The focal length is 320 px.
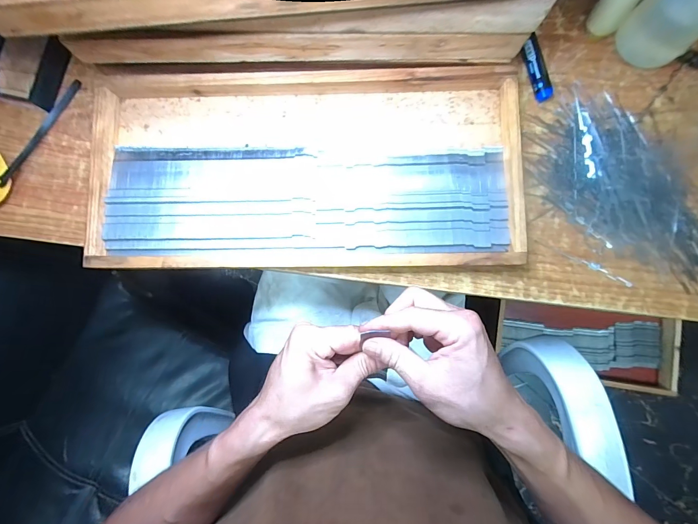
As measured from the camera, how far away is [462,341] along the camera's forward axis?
0.248 meters

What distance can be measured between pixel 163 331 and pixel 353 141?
1.977 ft

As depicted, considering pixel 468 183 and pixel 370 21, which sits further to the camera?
pixel 468 183

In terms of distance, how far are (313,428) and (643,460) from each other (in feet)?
4.601

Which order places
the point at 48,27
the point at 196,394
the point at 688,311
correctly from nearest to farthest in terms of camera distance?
1. the point at 48,27
2. the point at 688,311
3. the point at 196,394

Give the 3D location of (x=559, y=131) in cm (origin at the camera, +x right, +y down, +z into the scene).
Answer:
(22.1, -13.7, 33.9)

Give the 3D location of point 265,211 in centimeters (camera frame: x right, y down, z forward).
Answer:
(-8.5, -5.1, 32.6)

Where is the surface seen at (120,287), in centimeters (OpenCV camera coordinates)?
(-50.6, 5.6, 70.4)

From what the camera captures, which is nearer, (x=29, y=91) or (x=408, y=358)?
(x=408, y=358)

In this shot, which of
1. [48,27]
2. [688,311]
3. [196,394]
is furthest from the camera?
[196,394]

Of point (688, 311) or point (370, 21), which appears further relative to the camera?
point (688, 311)

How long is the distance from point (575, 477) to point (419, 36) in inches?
15.48

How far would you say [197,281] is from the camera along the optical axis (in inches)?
38.20

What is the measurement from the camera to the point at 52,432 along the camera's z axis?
69.1 cm

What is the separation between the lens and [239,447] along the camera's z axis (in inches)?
10.63

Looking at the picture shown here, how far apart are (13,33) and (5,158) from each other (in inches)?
6.39

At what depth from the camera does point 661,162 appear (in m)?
0.329

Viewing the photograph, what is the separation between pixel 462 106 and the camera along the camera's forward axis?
339mm

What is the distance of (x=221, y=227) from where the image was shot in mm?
325

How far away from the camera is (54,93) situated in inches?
13.69

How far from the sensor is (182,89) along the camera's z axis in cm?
32.8

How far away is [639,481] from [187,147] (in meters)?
1.611

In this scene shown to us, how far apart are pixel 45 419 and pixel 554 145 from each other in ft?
3.496
